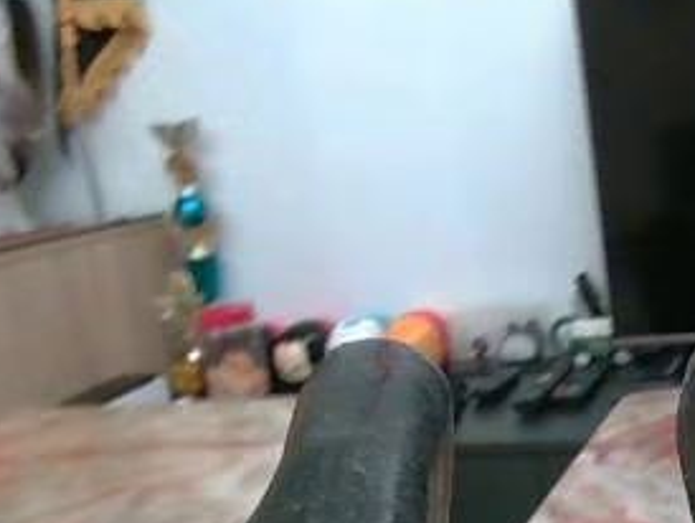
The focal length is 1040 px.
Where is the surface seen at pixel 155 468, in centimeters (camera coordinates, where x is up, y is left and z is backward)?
(-18.6, 17.1, -94.0)

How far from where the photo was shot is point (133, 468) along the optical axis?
954mm

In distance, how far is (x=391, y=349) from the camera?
102 millimetres

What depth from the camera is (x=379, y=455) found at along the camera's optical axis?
7.5cm

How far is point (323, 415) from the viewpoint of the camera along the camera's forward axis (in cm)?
8.4

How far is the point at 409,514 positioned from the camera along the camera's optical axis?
0.235 feet

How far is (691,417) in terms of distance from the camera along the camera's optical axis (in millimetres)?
97

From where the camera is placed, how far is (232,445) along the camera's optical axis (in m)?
0.97

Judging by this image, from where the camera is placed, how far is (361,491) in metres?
0.07

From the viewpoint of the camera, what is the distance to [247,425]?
102.8 centimetres
